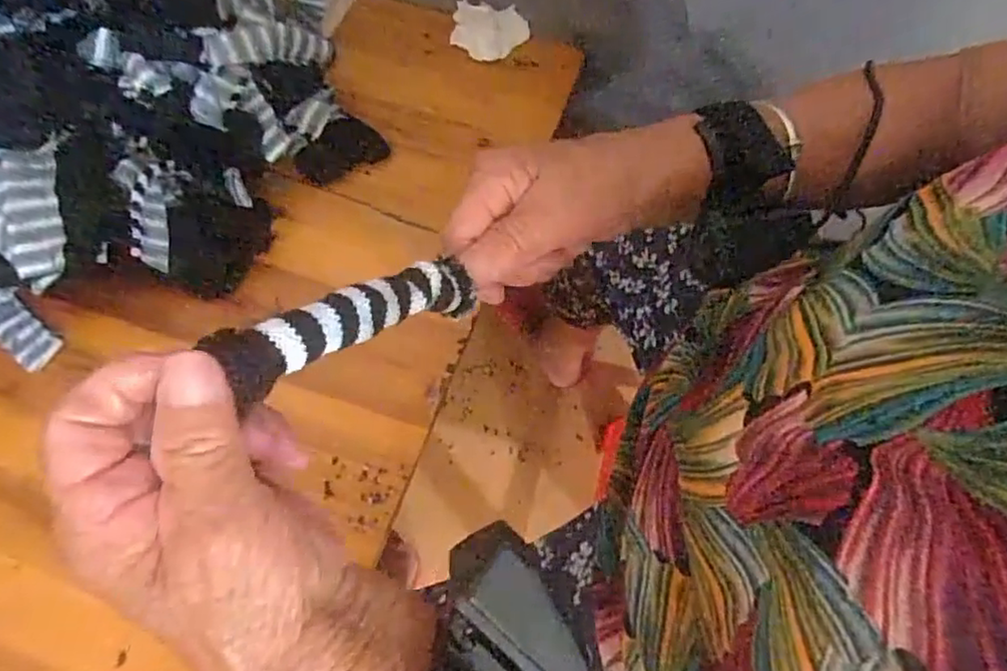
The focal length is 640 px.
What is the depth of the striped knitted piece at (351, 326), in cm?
25.2
